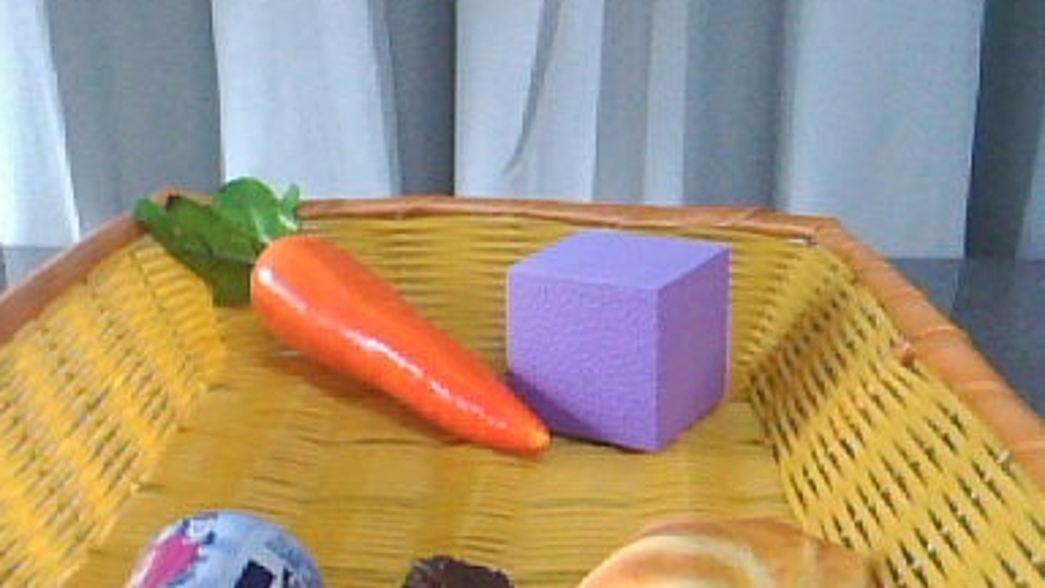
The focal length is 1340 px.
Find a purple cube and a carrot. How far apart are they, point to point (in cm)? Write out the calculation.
Purple cube: at (619, 317), depth ≈ 44.7 cm
Carrot: at (308, 289), depth ≈ 49.3 cm
Offset across the image ≈ 10.8 cm
Depth offset = 49.3 - 44.7 = 4.6 cm
Straight-line distance = √(offset across the image² + depth offset²) = √(10.8² + 4.6²) = 11.7 cm
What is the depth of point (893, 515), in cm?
36.4
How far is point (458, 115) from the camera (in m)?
0.73
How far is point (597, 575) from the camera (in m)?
0.32
